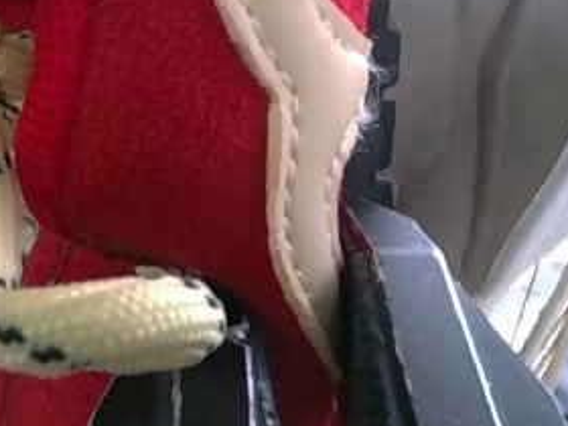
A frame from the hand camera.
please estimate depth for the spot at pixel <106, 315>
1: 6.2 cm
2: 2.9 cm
1
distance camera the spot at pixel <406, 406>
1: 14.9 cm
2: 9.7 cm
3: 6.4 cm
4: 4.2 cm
3
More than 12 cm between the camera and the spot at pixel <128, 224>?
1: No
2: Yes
1
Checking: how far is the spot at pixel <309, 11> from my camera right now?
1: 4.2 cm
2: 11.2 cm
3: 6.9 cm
3
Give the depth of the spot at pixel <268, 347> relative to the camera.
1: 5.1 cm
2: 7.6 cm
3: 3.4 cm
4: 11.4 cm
2
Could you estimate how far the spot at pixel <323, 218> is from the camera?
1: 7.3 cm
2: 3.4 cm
1
